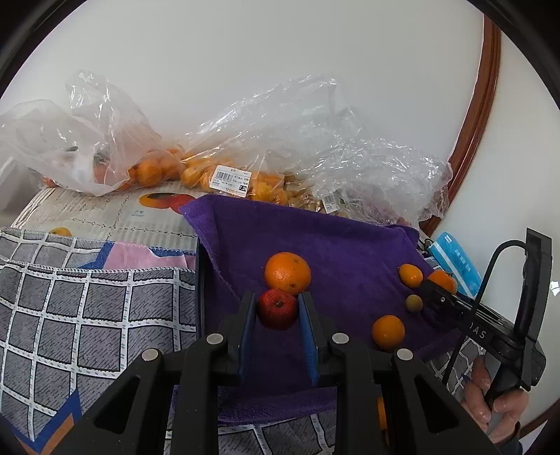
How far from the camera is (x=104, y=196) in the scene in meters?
0.207

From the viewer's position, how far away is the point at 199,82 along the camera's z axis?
263mm

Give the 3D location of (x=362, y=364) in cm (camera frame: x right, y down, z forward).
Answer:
(2.9, 4.0, 6.0)

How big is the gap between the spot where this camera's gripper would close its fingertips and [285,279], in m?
0.045

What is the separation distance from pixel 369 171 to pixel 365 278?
0.566ft

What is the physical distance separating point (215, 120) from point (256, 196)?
13.4cm

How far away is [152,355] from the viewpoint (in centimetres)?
6.1

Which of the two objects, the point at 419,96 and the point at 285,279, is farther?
the point at 419,96

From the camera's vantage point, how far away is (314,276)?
223 millimetres

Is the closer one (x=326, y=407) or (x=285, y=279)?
(x=326, y=407)

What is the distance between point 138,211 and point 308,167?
259mm

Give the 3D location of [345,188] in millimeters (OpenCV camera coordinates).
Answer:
(107, -85, 314)

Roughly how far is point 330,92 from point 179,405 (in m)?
0.338

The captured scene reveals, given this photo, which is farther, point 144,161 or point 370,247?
point 370,247

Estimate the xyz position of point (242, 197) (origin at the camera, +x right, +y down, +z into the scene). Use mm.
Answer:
(-46, -63, 287)

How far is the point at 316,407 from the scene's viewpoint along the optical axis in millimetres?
102

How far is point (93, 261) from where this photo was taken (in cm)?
14.1

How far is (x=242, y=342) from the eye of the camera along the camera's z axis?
7.5cm

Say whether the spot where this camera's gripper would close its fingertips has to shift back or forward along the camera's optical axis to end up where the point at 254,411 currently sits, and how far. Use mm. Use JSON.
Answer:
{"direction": "back", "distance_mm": 49}

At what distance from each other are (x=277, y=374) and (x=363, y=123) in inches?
18.03

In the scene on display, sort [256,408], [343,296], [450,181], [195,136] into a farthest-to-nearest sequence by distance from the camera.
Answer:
[450,181] > [195,136] > [343,296] > [256,408]

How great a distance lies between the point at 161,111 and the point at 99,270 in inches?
11.11

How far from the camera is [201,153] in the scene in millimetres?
277

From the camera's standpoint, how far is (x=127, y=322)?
119 millimetres

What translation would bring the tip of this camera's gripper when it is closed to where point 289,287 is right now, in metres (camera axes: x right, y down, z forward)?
(0.011, 0.002, 0.045)

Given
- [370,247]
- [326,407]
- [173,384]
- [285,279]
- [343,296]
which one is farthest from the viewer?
[370,247]

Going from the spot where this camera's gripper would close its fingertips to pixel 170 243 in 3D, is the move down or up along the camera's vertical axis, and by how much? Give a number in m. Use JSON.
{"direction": "up", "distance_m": 0.035}
